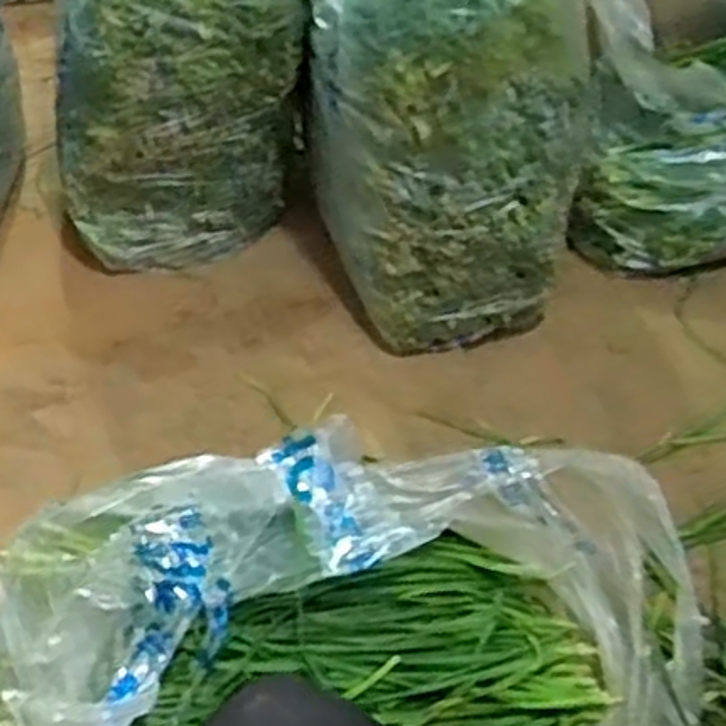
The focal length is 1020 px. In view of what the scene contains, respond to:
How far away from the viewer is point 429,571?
3.580 ft

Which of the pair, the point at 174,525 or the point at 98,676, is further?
the point at 174,525

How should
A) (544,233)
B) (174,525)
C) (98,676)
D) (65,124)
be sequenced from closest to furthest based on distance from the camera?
(98,676) → (174,525) → (544,233) → (65,124)

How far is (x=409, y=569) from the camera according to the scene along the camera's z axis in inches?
42.77

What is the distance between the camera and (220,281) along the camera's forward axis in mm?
1527

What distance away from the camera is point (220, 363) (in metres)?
1.51

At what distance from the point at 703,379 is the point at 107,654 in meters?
0.97

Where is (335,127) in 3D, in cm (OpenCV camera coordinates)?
(-4.0, -32.8, 139.4)

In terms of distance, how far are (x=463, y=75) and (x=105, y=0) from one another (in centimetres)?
51.5

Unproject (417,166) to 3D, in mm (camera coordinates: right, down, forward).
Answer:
(68, -253, 1300)

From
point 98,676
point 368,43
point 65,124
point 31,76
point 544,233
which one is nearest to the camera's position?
point 98,676

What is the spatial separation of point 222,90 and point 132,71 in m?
0.14

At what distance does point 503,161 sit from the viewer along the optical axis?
1307mm

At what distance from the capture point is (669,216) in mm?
1549

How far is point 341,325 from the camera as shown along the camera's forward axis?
59.60 inches

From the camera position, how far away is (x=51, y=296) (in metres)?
1.61

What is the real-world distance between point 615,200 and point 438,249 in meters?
0.33

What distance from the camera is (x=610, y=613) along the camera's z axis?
1.03 metres

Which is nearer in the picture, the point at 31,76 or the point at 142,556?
the point at 142,556

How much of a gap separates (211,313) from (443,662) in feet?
2.28

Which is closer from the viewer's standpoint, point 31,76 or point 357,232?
point 357,232

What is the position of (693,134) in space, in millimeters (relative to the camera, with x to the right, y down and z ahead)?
(478, -341, 1544)

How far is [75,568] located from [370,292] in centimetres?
63.9
